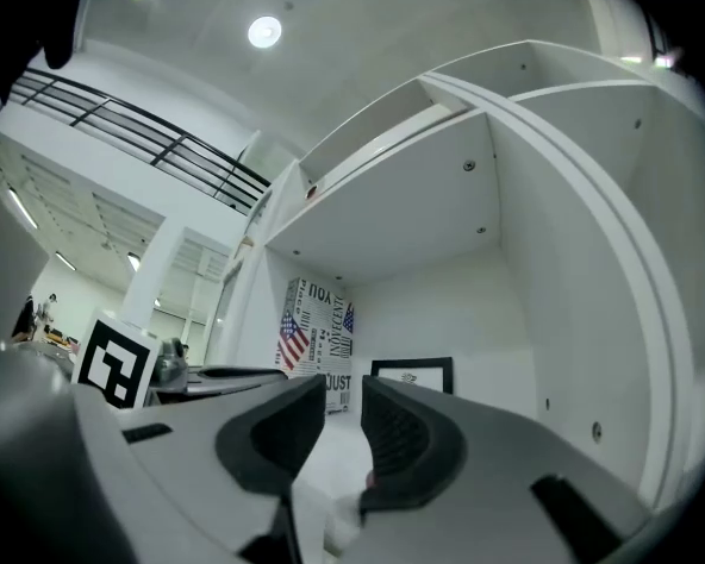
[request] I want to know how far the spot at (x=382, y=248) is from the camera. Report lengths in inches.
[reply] 13.0
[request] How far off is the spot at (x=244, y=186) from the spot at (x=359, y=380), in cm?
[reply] 312.0
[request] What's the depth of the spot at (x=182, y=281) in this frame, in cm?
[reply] 232.7
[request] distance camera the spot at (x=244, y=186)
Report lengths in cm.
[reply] 235.3
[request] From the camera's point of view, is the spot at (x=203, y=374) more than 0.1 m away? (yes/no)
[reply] Yes.
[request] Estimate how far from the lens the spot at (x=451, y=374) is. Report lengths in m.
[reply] 0.247
